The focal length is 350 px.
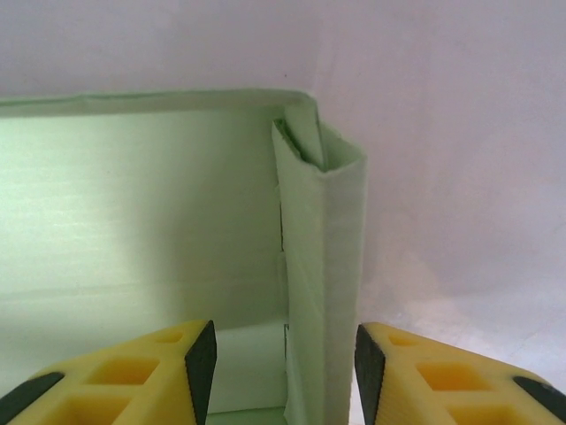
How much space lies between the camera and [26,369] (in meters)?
0.10

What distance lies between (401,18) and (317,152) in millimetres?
36

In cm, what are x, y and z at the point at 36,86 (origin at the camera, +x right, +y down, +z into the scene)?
(-5.1, -2.6, 7.2)

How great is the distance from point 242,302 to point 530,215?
84 mm

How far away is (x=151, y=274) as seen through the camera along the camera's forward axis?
0.303ft

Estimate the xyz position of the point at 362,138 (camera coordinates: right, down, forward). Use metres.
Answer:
(0.019, -0.018, 0.083)

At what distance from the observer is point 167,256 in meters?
0.09

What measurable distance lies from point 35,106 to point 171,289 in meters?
0.05

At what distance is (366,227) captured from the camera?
0.305 feet

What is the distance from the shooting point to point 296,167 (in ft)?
0.22

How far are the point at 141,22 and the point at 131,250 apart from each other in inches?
2.06

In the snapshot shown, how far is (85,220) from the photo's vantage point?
84 millimetres

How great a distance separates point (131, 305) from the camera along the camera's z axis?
0.10 meters

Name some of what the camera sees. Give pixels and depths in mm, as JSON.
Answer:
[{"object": "box", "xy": [323, 257], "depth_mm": 64}]

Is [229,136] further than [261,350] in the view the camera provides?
No

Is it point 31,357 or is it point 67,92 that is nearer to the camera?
point 67,92

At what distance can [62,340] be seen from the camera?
9.9 centimetres
